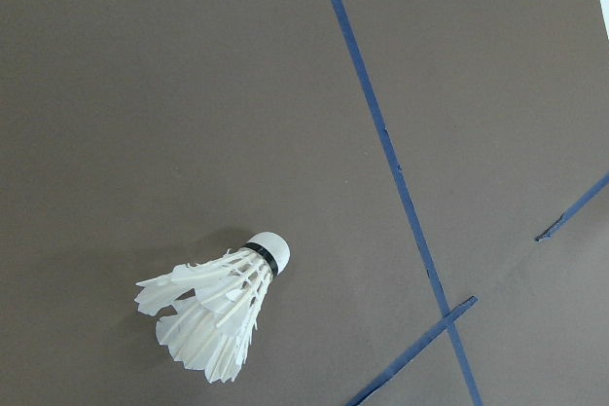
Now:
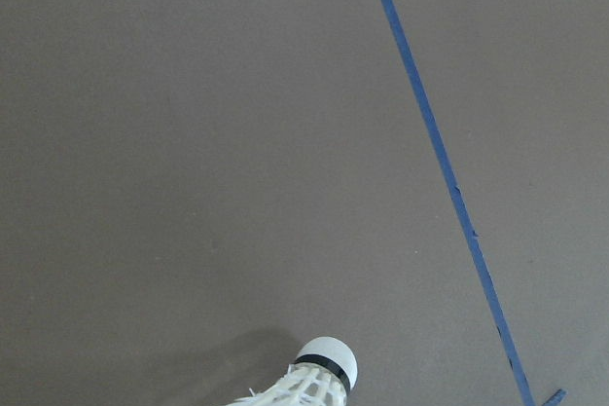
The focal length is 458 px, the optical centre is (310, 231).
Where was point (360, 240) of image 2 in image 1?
[298, 170]
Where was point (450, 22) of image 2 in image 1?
out of view
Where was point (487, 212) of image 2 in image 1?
[413, 150]
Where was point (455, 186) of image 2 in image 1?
[384, 128]
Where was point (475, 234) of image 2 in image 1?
[400, 168]
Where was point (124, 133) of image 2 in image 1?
[105, 85]
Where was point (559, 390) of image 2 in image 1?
[472, 297]
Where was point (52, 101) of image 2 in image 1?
[49, 60]
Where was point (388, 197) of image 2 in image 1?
[323, 136]
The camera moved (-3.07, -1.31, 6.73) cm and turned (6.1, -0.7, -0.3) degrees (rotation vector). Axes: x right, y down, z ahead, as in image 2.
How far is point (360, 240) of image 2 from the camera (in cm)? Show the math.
Same point in image 1: (298, 170)
Lens distortion: small
Corrected for the turn = (298, 170) rotated by (-6.1, 0.7, 0.3) degrees = (304, 219)
Parallax in x = 304 − 360 = -56 px
Pixels from centre = 304 − 310 = -6 px
Depth = (focal length × move right − pixels from centre × move ahead) / parallax = (458 × (-3.07) − (-6) × 6.73) / (-56) = (-1406.06 − (-40.38)) / (-56) = -1365.68 / (-56) = 24.4 cm
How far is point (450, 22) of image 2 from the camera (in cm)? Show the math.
Same point in image 1: out of view, so can't triangulate
Depth by eye ≈ 30.8 cm
